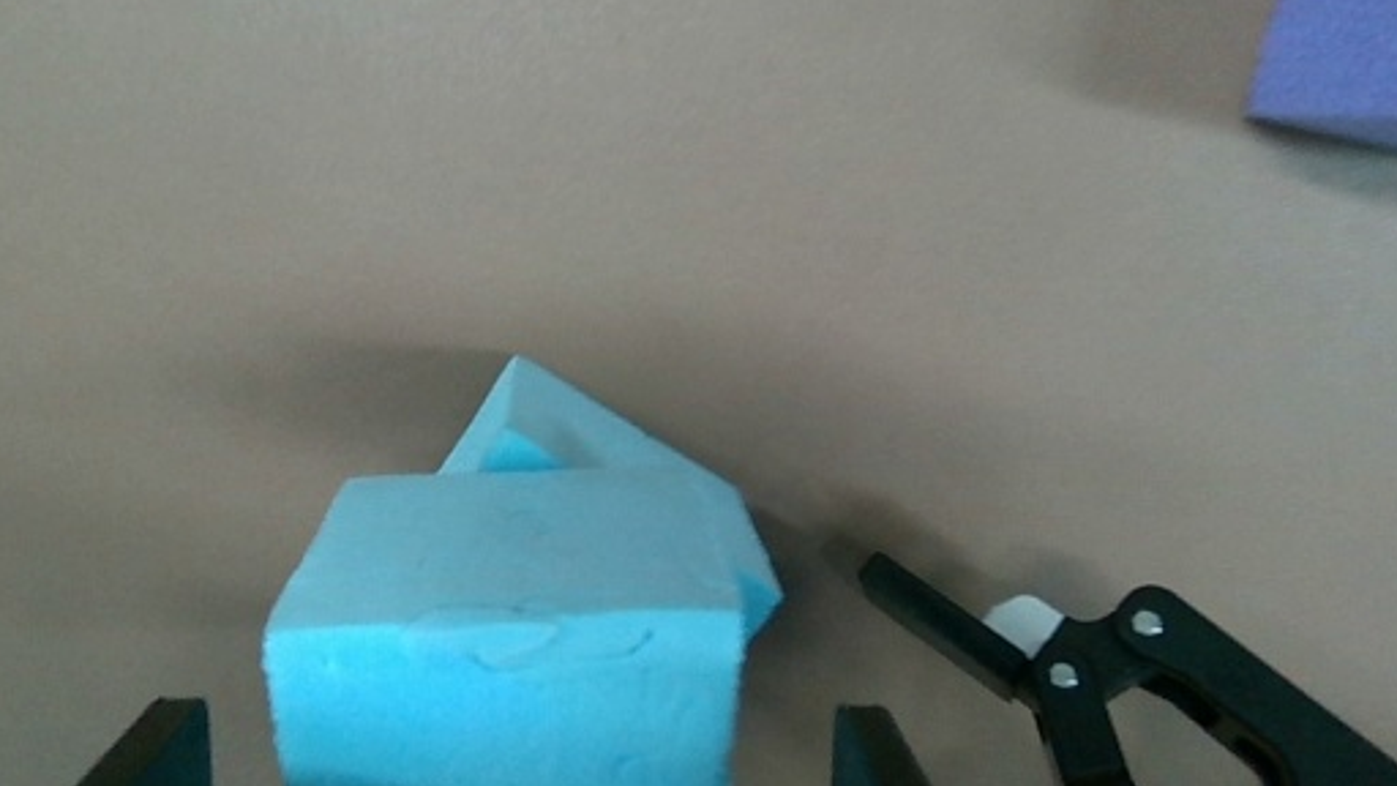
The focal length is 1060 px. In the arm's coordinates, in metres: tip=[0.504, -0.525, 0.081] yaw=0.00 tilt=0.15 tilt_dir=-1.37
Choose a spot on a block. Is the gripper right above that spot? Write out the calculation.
Block: at (1357, 64)
Spot straight below the gripper: (526, 728)
Offset right in the image ≈ 0.169 m
Offset up in the image ≈ 0.098 m
Image right, in the arm's axes = (cos(yaw), sin(yaw)) = (cos(0.00), sin(0.00)) = (1.000, 0.000)
Image up, in the arm's axes = (-sin(yaw), cos(yaw)) = (0.000, 1.000)
Move = offset right × image right + offset up × image up = 0.169 × (1.000, 0.000) + 0.098 × (0.000, 1.000) = (0.169, 0.098) m
Goal = tip + move = (0.504, -0.525) + (0.169, 0.098) = (0.673, -0.427) m
Length of the move = √(0.169² + 0.098²) = 0.195 m
Lined up (within 0.02 m)? 0.195 ≥ 0.02, so no
